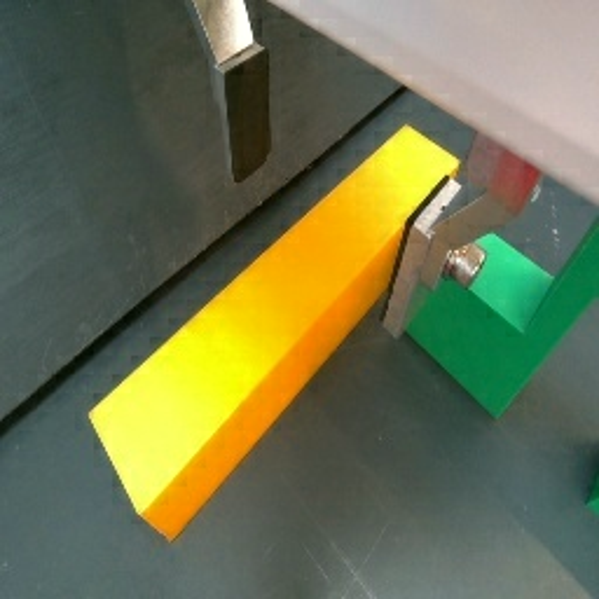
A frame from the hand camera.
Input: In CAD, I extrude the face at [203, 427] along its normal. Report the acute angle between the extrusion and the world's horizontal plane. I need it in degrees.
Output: 90
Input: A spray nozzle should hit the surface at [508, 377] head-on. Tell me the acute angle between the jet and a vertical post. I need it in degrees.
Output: 88
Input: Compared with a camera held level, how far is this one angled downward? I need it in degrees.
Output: 53
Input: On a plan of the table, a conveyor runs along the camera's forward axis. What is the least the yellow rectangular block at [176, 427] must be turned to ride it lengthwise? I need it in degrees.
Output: 44
